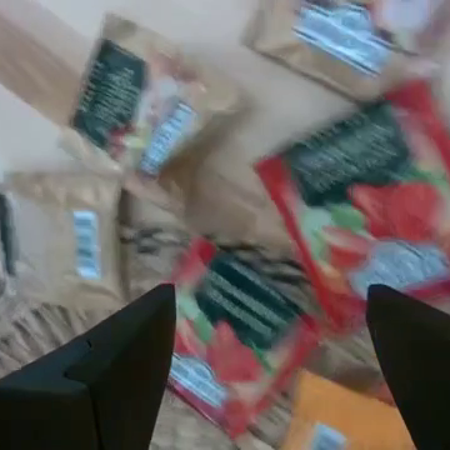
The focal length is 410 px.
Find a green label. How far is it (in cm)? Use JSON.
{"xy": [115, 80], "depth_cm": 17.3}
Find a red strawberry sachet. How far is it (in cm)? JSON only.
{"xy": [365, 185], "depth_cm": 14.5}
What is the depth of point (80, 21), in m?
0.176
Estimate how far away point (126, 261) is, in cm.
18.9
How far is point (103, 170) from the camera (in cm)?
18.3
